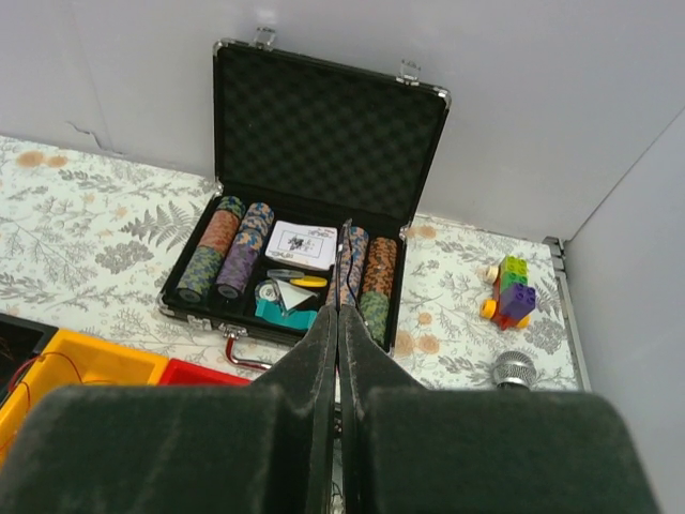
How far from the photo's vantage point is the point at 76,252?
0.577m

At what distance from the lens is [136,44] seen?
1.816 feet

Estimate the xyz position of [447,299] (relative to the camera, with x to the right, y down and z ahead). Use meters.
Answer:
(0.153, 0.055, 0.614)

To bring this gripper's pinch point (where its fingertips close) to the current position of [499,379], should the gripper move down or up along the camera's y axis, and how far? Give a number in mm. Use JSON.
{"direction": "down", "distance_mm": 128}

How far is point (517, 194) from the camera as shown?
0.662 meters

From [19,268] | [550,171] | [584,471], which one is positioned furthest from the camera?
[550,171]

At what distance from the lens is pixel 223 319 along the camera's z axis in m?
0.509

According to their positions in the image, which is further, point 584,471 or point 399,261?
point 399,261

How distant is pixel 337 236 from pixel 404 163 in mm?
140

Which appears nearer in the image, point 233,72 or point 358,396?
point 358,396

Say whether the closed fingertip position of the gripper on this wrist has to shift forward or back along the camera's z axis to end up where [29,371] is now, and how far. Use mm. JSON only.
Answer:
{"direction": "forward", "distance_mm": 252}

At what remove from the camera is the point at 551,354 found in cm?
58.1

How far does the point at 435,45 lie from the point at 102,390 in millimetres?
562

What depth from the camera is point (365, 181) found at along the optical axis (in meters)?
0.605

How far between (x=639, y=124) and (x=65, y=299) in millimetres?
781

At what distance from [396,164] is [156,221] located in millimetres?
363

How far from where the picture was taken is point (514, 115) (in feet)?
1.841

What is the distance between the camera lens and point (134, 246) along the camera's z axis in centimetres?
59.6

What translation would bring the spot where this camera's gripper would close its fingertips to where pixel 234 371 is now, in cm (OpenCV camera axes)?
(-12.9, 11.3, 35.8)

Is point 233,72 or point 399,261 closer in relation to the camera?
point 233,72

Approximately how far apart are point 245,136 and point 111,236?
240 millimetres

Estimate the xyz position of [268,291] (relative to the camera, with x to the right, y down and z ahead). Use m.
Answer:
(-0.099, 0.040, 0.558)

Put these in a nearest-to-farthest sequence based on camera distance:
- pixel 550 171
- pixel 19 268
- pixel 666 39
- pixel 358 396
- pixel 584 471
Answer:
1. pixel 584 471
2. pixel 358 396
3. pixel 666 39
4. pixel 19 268
5. pixel 550 171

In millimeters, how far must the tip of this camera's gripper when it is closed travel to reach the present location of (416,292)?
477

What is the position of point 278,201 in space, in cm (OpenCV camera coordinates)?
(-9.6, -9.0, 63.1)

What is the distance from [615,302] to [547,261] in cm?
12.9

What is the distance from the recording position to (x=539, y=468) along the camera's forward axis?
0.030 m
